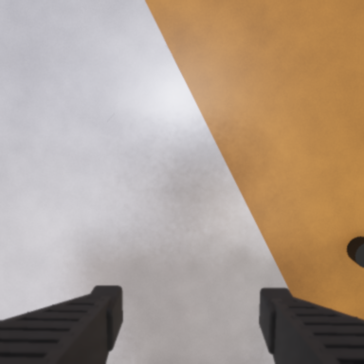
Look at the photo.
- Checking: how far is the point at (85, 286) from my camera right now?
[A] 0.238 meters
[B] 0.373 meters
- [A]
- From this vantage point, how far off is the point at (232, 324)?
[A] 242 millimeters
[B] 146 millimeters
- [A]
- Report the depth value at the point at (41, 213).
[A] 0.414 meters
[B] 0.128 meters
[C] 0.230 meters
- [C]
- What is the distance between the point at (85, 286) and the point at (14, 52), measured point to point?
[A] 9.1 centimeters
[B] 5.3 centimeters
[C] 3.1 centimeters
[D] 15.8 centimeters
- [D]
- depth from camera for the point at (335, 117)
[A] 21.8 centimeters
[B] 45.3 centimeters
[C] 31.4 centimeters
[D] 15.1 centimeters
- [A]
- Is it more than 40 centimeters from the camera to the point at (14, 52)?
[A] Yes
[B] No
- [B]
